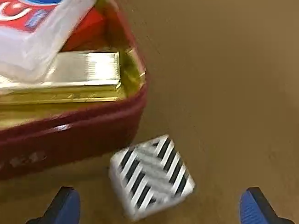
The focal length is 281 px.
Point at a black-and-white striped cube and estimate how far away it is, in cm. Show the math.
Position in the image: (152, 182)
Opposite edges: (136, 144), (165, 209)
Apparent span = sqrt((165 - 136)**2 + (209 - 144)**2) = 71 px
True span ~ 3.5 cm
Distance from the camera = focal length * true span / apparent span = 281 * 3.5 / 71 = 13.9 cm
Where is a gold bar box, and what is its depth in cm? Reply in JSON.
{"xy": [65, 77], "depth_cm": 14.2}
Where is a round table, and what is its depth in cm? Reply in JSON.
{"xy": [253, 35], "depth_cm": 23.5}
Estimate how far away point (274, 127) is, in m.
0.191
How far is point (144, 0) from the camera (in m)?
0.234
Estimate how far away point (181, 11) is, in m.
0.234
